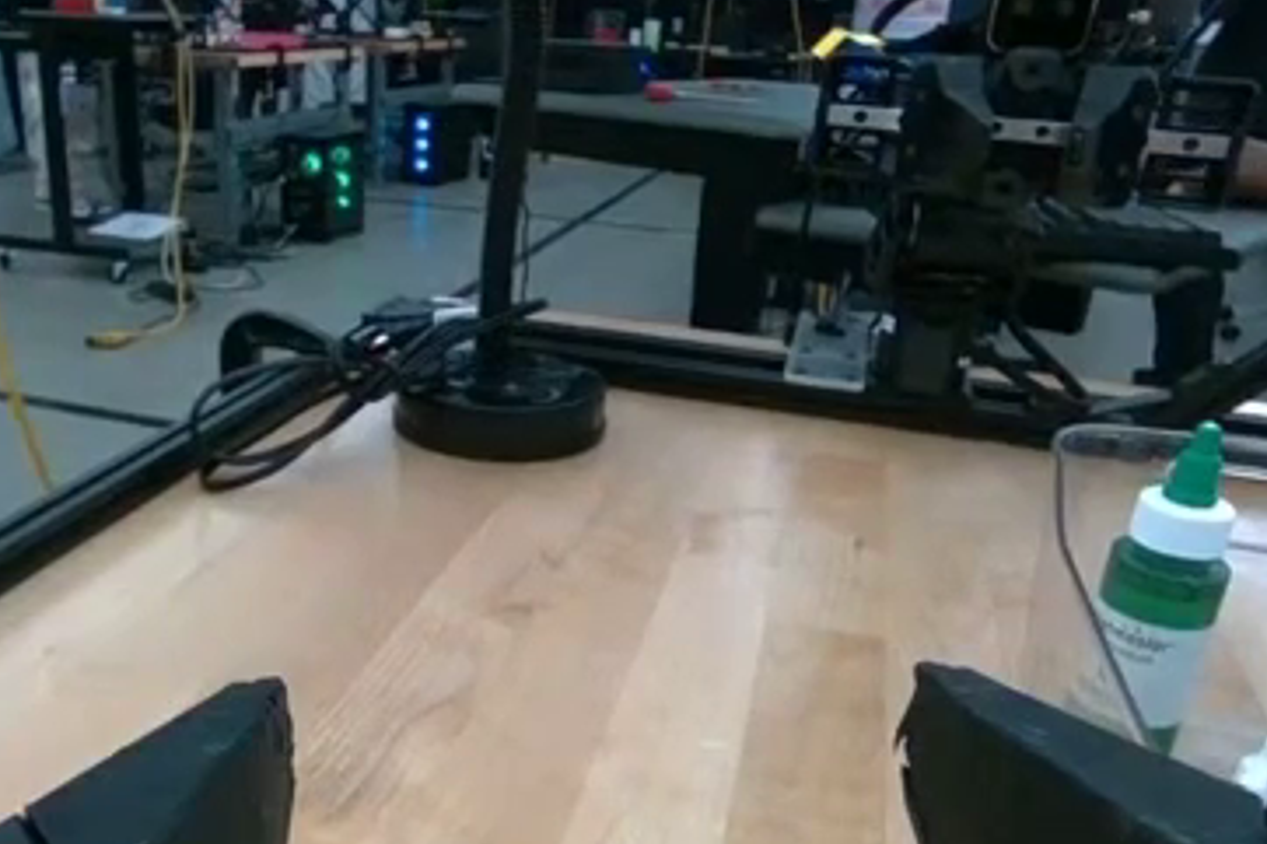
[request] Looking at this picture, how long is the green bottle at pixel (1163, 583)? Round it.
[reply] 9cm
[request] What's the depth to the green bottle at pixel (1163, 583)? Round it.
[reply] 36cm
